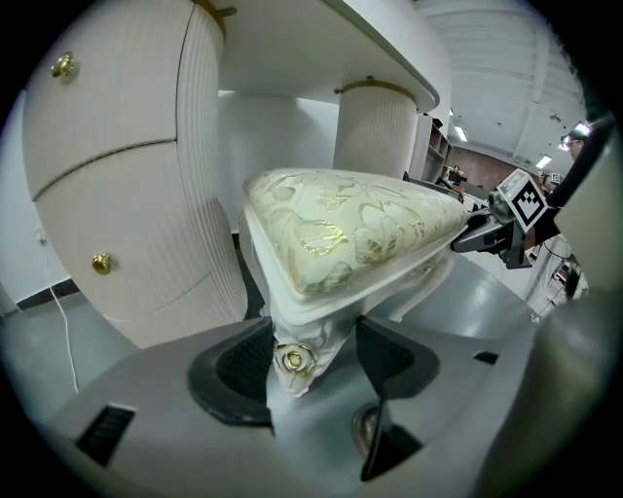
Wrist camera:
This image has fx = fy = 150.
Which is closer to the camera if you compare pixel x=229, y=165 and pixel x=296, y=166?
pixel x=229, y=165
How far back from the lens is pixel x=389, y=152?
38.3 centimeters
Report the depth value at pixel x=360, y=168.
42.8 centimeters
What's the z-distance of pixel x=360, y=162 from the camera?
41.8 centimeters
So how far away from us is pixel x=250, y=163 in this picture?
57.4 centimeters
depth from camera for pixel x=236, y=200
62.7 centimeters
